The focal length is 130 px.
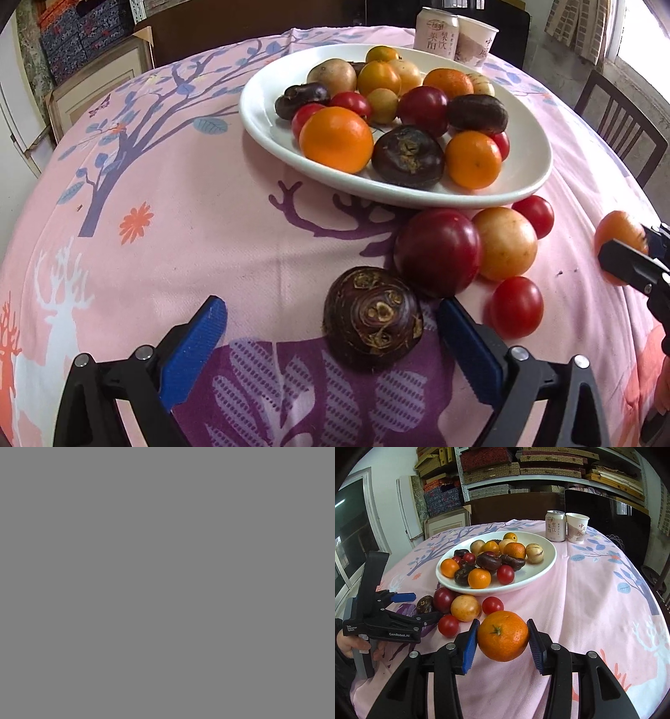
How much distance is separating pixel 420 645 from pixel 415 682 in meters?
0.144

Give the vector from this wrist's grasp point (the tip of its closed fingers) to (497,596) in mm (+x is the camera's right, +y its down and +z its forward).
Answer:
(-11, -25, 79)

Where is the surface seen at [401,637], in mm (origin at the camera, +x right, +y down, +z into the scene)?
(-122, 57, 111)

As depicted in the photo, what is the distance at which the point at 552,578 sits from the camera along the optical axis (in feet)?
0.730

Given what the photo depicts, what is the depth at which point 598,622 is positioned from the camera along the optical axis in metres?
0.136

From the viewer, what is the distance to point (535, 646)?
8.6 centimetres

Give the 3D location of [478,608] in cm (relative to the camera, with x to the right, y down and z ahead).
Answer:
(-3.5, 2.6, 17.9)

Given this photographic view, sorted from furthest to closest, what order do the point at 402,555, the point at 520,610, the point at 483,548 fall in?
1. the point at 402,555
2. the point at 483,548
3. the point at 520,610

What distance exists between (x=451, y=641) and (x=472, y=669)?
0.052m

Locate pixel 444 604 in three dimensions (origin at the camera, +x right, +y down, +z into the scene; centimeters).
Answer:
(-8.7, 2.1, 18.0)

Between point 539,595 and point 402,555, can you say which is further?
point 402,555

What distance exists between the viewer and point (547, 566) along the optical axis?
0.193m

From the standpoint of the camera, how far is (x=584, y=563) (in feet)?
0.782

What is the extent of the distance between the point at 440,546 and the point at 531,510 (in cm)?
86.5

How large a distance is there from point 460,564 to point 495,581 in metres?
0.093

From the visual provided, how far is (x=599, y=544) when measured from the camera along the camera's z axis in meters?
0.291

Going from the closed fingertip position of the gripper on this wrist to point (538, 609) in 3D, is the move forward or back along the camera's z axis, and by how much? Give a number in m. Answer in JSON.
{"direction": "forward", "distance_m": 0.049}

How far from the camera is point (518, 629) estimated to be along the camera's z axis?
0.097 metres

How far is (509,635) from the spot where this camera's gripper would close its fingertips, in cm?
3.7

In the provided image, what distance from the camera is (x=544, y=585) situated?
0.212 metres

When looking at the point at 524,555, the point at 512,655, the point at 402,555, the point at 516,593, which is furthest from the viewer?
the point at 402,555

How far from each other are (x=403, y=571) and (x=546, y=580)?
1.451ft

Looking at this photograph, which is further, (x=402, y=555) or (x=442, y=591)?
(x=402, y=555)

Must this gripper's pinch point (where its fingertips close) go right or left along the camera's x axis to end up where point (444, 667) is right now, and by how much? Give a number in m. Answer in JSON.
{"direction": "left", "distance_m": 0.033}

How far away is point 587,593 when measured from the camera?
0.583 ft

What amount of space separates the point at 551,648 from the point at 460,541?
19.07 inches

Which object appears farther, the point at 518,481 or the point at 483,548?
the point at 518,481
